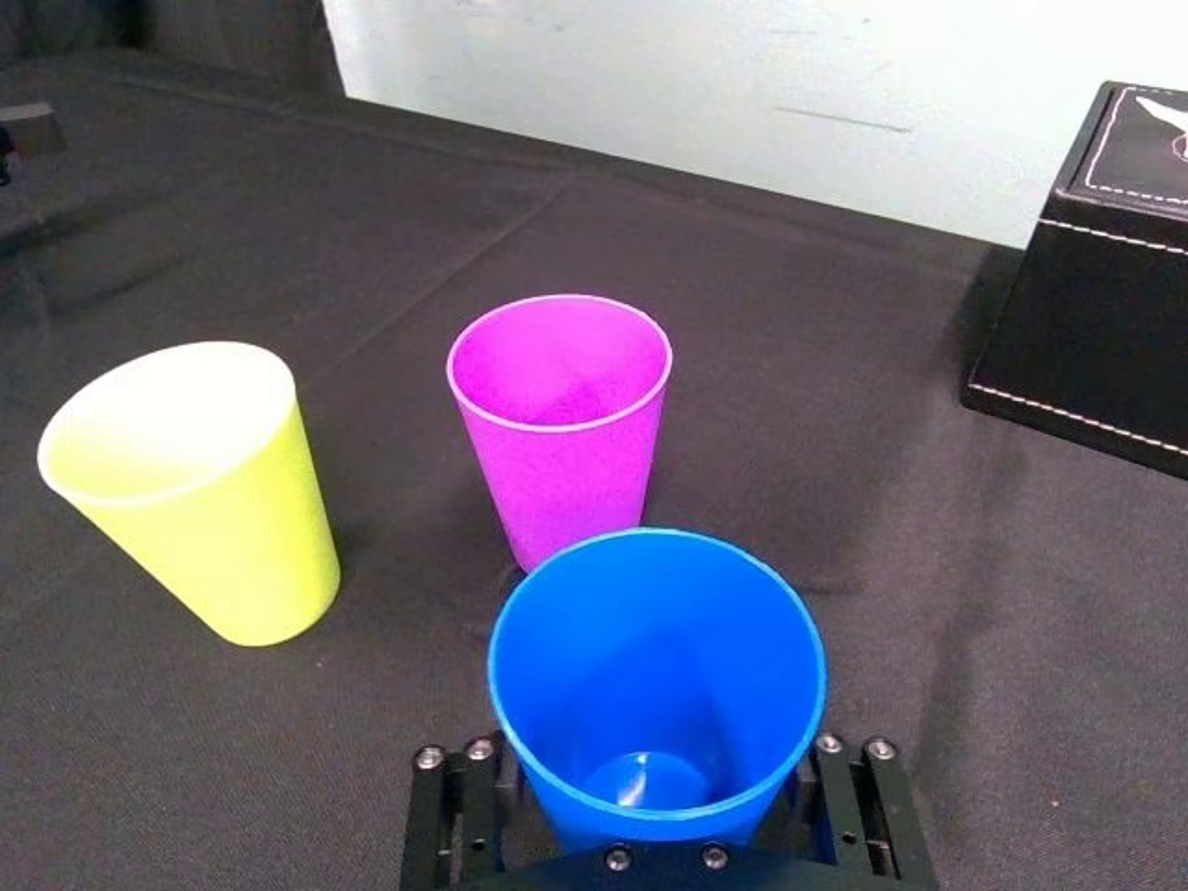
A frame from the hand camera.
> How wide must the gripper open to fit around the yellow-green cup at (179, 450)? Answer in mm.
61 millimetres
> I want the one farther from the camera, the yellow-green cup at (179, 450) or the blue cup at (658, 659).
the yellow-green cup
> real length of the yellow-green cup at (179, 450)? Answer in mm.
90 millimetres
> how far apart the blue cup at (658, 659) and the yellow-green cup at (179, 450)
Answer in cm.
15.9 centimetres
